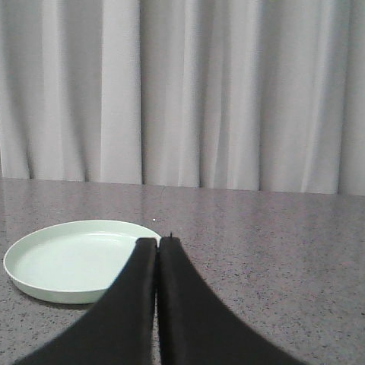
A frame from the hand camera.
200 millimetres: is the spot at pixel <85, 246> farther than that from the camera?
yes
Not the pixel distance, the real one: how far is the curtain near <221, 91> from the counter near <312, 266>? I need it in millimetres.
443 millimetres
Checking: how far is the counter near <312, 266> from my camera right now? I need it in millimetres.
472 millimetres
